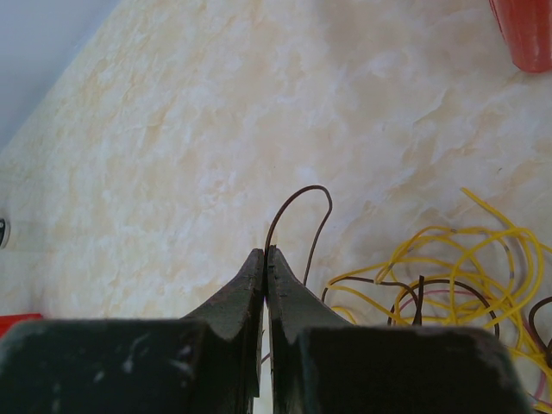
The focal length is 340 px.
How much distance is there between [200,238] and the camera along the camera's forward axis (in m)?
0.298

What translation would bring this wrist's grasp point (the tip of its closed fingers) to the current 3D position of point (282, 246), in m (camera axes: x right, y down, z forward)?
(0.008, 0.006, 0.097)

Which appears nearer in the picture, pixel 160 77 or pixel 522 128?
pixel 522 128

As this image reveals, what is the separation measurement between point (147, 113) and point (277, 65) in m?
0.183

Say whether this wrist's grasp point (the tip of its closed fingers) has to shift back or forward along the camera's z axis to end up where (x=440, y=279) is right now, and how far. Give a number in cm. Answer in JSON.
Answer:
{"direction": "forward", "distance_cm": 2.9}

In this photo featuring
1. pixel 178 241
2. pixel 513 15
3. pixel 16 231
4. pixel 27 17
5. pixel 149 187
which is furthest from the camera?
pixel 16 231

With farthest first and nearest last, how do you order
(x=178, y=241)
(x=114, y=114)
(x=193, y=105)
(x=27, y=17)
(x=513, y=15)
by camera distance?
(x=27, y=17)
(x=114, y=114)
(x=193, y=105)
(x=178, y=241)
(x=513, y=15)

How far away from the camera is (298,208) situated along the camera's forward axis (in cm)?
24.3

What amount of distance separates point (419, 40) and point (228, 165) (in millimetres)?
170

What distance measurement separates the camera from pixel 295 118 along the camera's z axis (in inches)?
10.17

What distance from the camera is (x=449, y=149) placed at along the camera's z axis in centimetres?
18.9

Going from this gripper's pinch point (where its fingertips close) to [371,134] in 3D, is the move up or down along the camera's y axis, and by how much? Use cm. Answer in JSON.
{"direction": "up", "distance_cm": 6.9}

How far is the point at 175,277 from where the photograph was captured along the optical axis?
309 millimetres

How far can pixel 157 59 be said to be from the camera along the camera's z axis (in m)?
0.393

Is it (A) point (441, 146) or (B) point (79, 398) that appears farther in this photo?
(A) point (441, 146)

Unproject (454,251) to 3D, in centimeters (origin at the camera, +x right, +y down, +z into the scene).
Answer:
(9.5, 2.2, 18.0)

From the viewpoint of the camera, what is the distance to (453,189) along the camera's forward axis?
185 millimetres

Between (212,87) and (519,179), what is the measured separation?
262 mm

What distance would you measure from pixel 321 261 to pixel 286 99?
13.0 centimetres

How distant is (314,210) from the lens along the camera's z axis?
0.235 meters

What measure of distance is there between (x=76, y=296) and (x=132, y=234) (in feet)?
0.437

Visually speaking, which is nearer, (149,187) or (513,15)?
(513,15)

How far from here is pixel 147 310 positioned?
326mm

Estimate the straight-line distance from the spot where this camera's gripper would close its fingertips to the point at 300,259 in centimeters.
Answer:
9.0

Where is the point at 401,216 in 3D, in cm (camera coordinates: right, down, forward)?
(7.4, 0.4, 19.9)

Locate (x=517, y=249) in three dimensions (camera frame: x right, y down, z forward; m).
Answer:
(0.118, 0.020, 0.164)

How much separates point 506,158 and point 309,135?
12.4 cm
